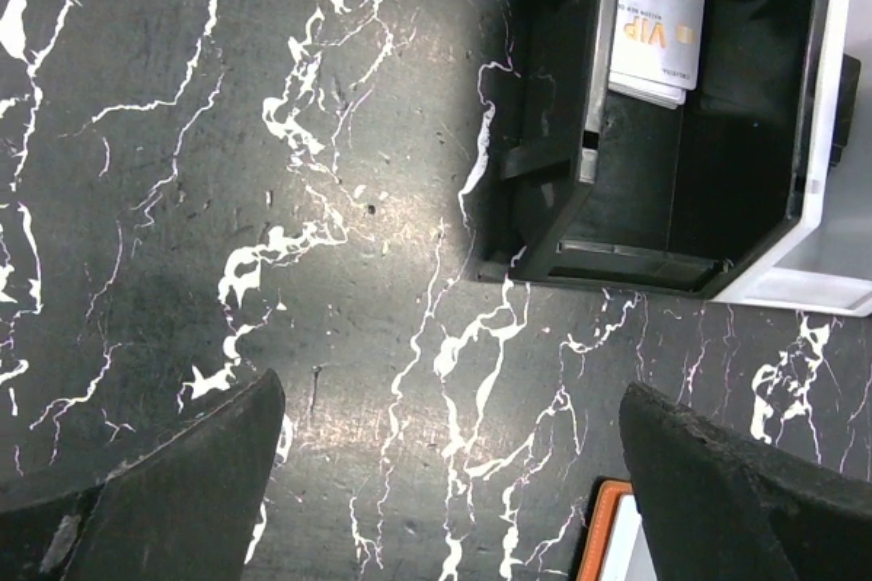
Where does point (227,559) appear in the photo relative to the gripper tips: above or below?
below
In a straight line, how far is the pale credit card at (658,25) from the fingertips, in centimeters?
25.3
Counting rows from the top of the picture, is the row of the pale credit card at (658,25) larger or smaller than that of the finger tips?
smaller
